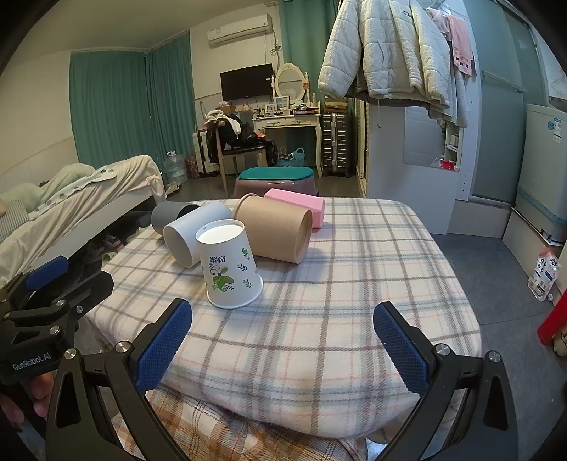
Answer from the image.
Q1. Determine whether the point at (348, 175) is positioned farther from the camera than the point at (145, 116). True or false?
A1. False.

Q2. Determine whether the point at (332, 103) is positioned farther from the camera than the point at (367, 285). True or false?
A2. True.

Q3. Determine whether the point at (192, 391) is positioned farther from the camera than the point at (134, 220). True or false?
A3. False.

